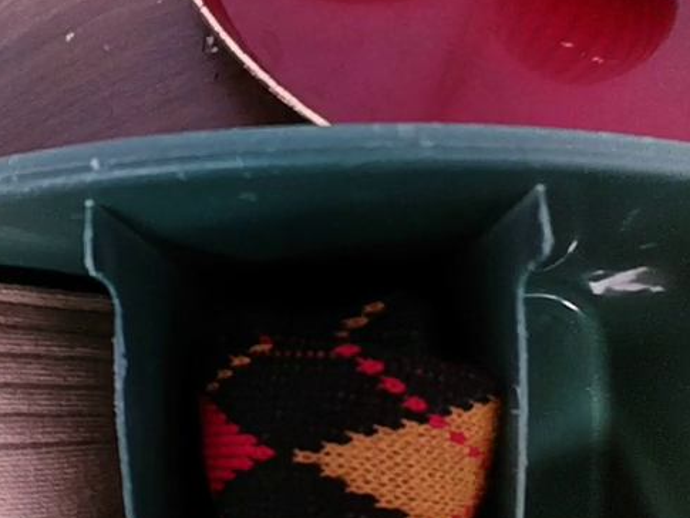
Q1. How far away does pixel (100, 416) sit from the point where this was shot?
[A] 85 millimetres
[B] 131 millimetres
[C] 55 millimetres
[D] 36 millimetres
A1. A

Q2. How far is pixel (329, 219) from pixel (100, 416)?
[A] 62 millimetres
[B] 30 millimetres
[C] 15 millimetres
A2. A

Q3. What's the distance from my viewpoint to pixel (501, 430)?
[A] 127 millimetres
[B] 433 millimetres
[C] 69 millimetres
[D] 235 millimetres
A3. C

Q4. Depth estimate for pixel (212, 468), please.
[A] 101 millimetres
[B] 69 millimetres
A4. B

Q5. Pixel (81, 242) and pixel (675, 94): which is further from the camera?
[A] pixel (675, 94)
[B] pixel (81, 242)
A5. A

